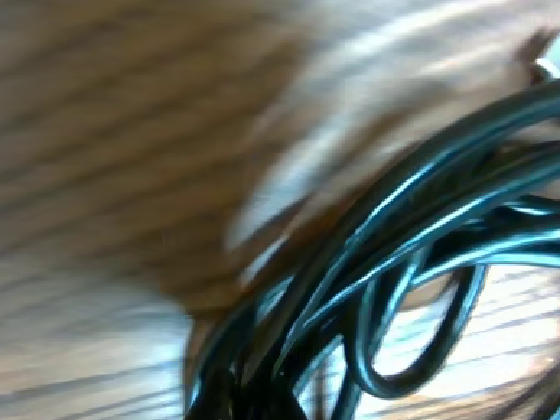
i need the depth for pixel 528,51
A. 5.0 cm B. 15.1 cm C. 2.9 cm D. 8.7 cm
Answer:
D. 8.7 cm
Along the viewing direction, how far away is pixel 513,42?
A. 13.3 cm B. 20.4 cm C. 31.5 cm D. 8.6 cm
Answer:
D. 8.6 cm
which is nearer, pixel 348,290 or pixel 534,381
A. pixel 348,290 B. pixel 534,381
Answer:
A. pixel 348,290
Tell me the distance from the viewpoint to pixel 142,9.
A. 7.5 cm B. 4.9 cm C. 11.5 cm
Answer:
A. 7.5 cm
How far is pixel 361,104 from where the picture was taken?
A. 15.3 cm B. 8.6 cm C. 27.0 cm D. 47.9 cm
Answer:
B. 8.6 cm
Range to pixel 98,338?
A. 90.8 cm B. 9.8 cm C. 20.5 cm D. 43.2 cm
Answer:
B. 9.8 cm
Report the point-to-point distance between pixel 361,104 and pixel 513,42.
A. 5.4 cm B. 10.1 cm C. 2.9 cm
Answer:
C. 2.9 cm
